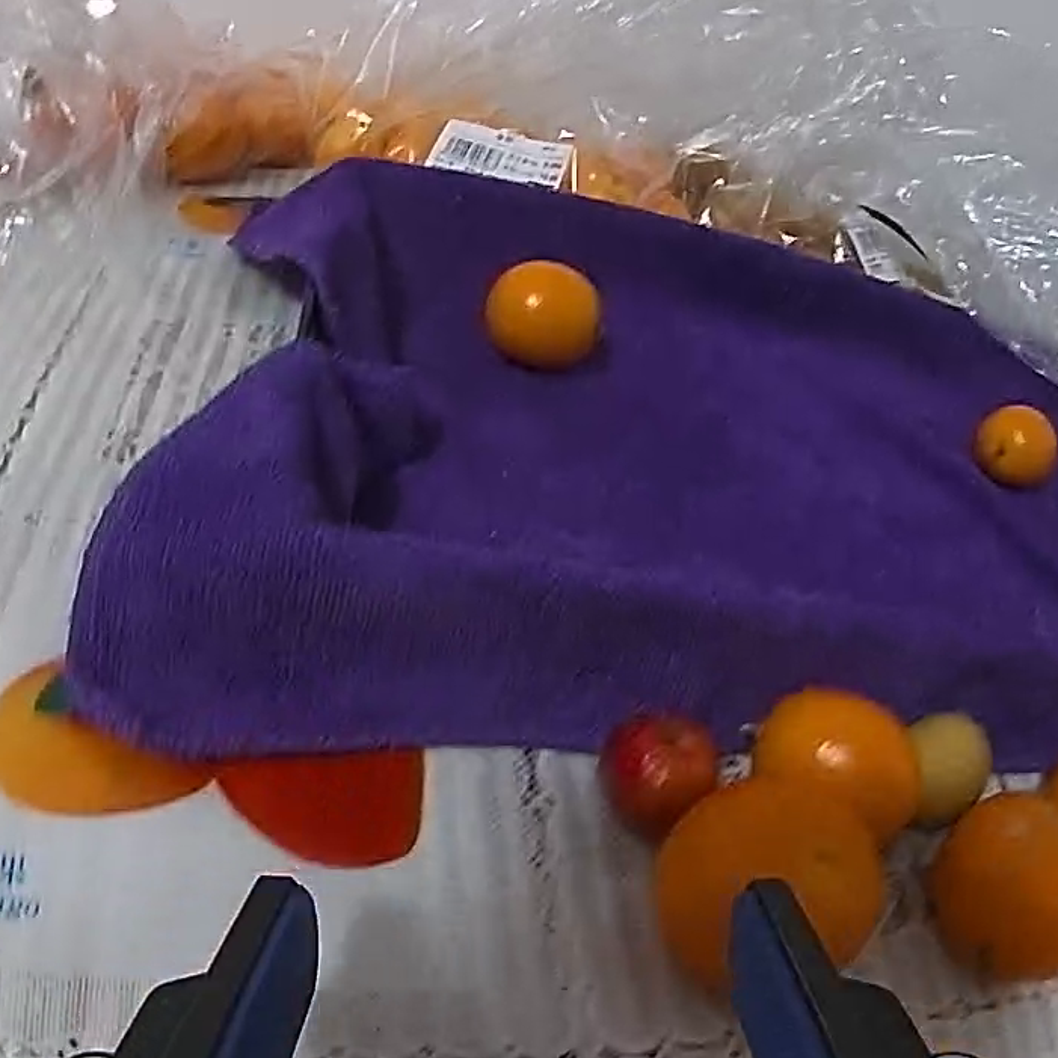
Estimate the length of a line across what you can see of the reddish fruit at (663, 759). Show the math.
Real size: about 2.3 cm
Edges: (613, 808), (700, 724)
Size in pixels = sqrt((700 - 613)^2 + (808 - 724)^2) = 121 px
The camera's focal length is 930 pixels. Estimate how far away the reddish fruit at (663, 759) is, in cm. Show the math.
Depth = focal length * real size / size in pixels = 930 * 2.3 / 121 = 17.7 cm
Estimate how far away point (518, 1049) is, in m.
0.142
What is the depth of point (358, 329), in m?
0.230
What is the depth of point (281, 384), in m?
0.181
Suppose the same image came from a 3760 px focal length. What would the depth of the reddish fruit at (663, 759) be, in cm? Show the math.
Depth = focal length * real size / size in pixels = 3760 * 2.3 / 121 = 71.5 cm
